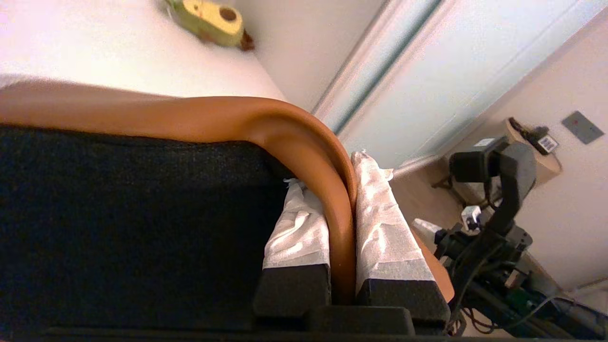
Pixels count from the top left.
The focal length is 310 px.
### Tell me the distance from the viewpoint to the surface at (266,80). Give it in centimetres. Round it. Use a full sentence.
The z-distance from the camera to the surface at (266,80) is 97 cm.

### Is the gap between the camera and the surface at (377,74) smaller than 200 cm?
Yes.

### Is the surface at (384,67) nearer than 55 cm to the camera or not?
No.

### What distance separates the surface at (384,67) from the surface at (266,80)? Give it in centimetres. Round it. Use a full sentence.
The distance from the surface at (384,67) to the surface at (266,80) is 38 cm.

